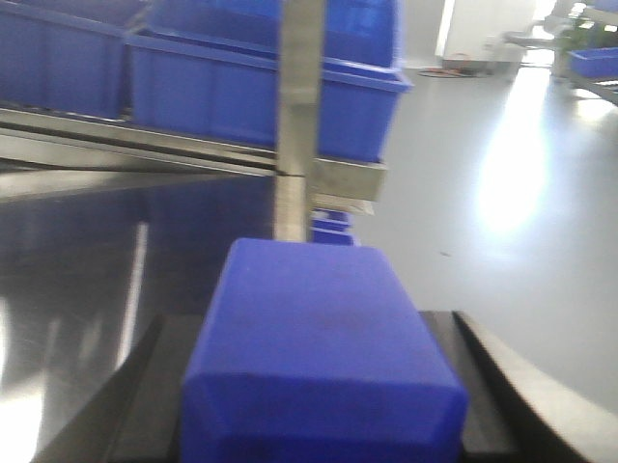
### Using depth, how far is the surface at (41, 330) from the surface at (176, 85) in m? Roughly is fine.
Approximately 0.5 m.

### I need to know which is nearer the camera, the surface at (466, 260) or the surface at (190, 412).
The surface at (190, 412).

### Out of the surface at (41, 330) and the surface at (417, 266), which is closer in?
The surface at (41, 330).

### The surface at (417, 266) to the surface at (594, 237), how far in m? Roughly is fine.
Approximately 0.9 m.

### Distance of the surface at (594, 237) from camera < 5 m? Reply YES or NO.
YES.

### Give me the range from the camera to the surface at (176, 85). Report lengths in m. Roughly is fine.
Approximately 0.8 m.

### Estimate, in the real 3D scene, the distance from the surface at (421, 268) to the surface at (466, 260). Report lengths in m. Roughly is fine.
Approximately 0.2 m.

